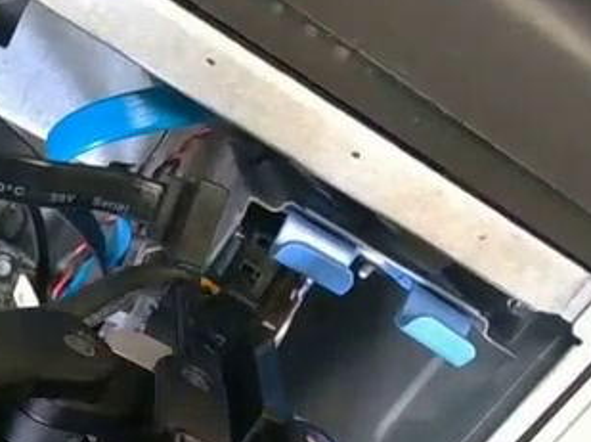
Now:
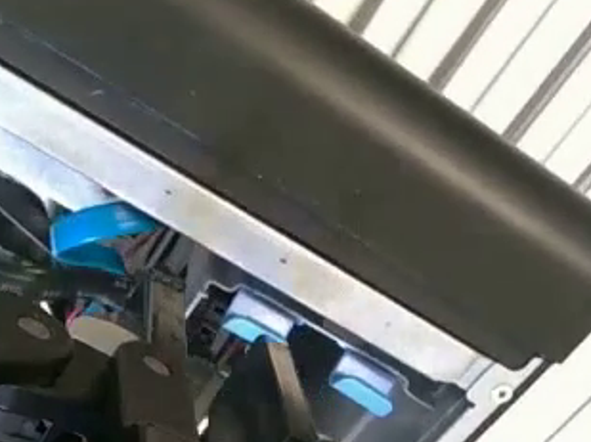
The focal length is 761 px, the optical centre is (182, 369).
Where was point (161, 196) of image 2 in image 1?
[201, 66]
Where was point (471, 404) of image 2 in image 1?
[577, 341]
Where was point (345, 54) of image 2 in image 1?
out of view
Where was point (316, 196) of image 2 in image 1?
[401, 61]
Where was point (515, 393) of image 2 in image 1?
out of view
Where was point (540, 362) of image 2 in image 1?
out of view
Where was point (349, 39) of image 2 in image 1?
out of view
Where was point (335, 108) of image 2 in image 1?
out of view
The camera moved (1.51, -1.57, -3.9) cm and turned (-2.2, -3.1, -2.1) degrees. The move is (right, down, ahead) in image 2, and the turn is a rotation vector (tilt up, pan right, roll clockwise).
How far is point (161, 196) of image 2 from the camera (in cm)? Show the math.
Match in image 1: (201, 66)
Lens distortion: small
Without the rotation = (201, 66) rotated by (2.2, 3.1, 2.1) degrees = (255, 32)
Shift in y = 32 − 196 = -164 px
Pixels from centre = 32 − 369 = -337 px
Depth = (focal length × move down − pixels from centre × move ahead) ÷ shift = (761 × (-1.57) − (-337) × (-3.9)) ÷ (-164) = (-1194.77 − 1314.3) ÷ (-164) = -2509.07 ÷ (-164) = 15.3 cm
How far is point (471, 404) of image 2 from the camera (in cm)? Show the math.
Match in image 1: (577, 341)
Lens distortion: small
Without the rotation = (577, 341) rotated by (2.2, 3.1, 2.1) degrees = (633, 326)
Shift in x = 633 − 471 = 162 px
Pixels from centre = 633 − 182 = 451 px
Depth = (focal length × move right − pixels from centre × move ahead) ÷ shift = (761 × 1.51 − 451 × (-3.9)) ÷ 162 = (1149.11 − (-1758.9)) ÷ 162 = 2908.01 ÷ 162 = 18.0 cm
